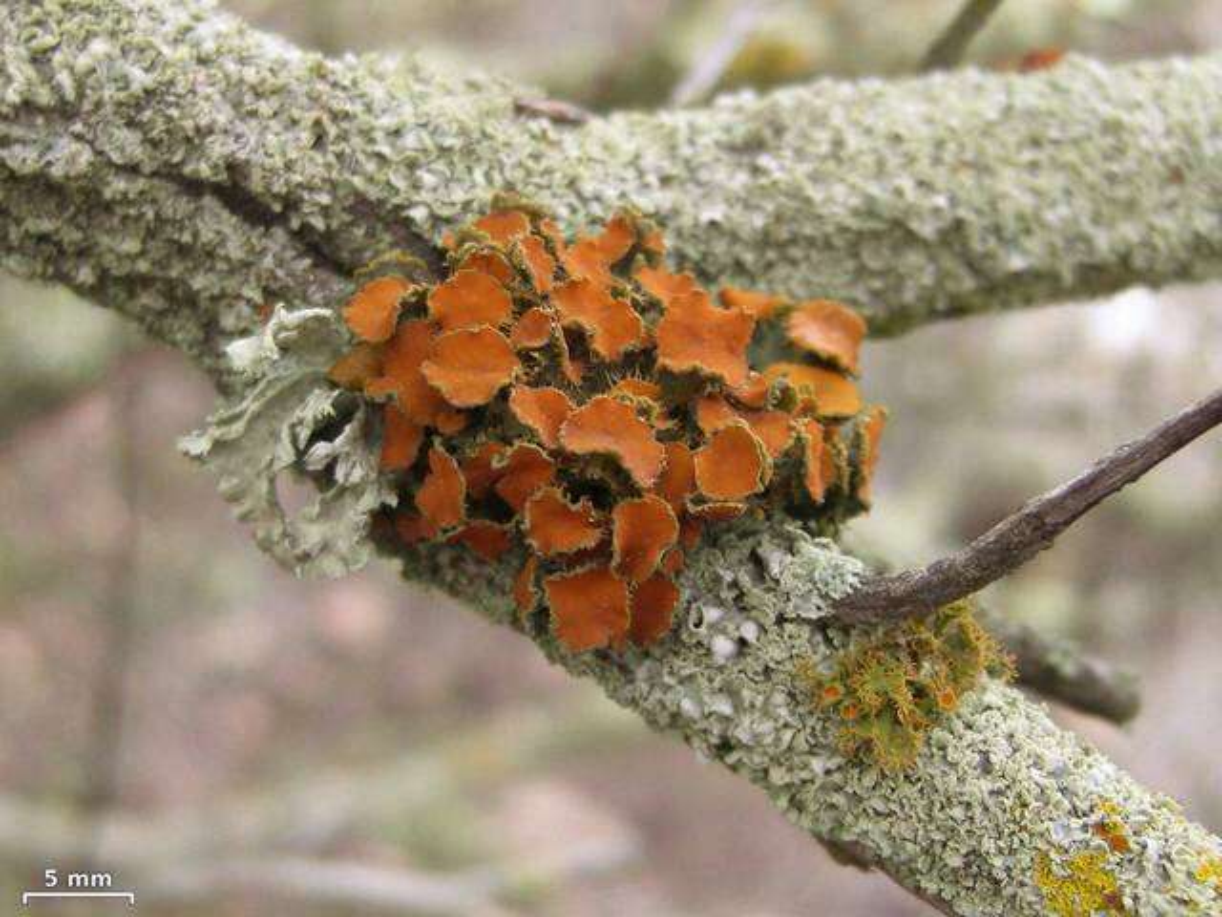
From the pale gray lichen at pixel (296, 444) to the thin twig at pixel (1066, 671) it is 4 cm.
The scene depth at the pale gray lichen at pixel (296, 444) is 8 cm.
Along the camera's viewing axis, the small orange lichen clump at pixel (600, 411) is 8 cm out.
